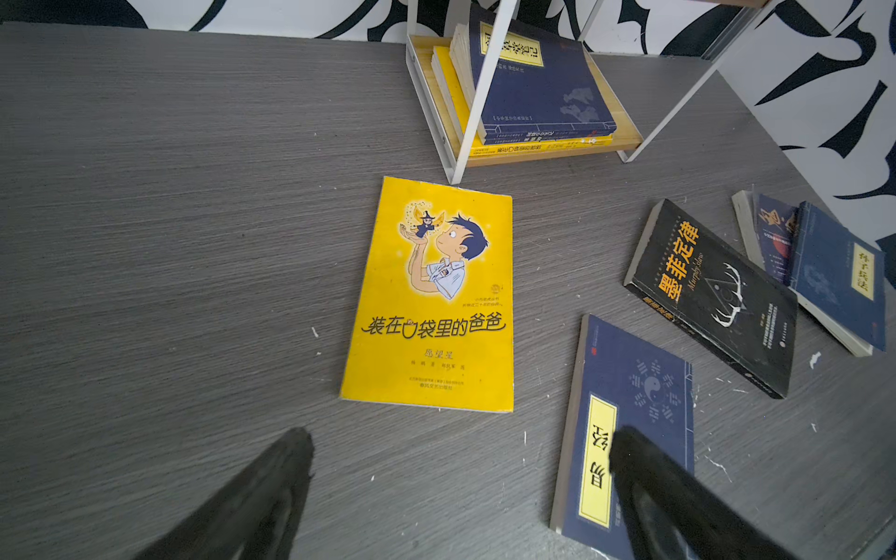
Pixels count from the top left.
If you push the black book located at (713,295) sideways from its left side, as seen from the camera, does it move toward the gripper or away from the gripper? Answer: away from the gripper
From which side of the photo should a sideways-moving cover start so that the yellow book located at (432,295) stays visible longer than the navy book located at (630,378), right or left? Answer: right
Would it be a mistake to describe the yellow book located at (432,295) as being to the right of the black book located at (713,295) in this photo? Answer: yes
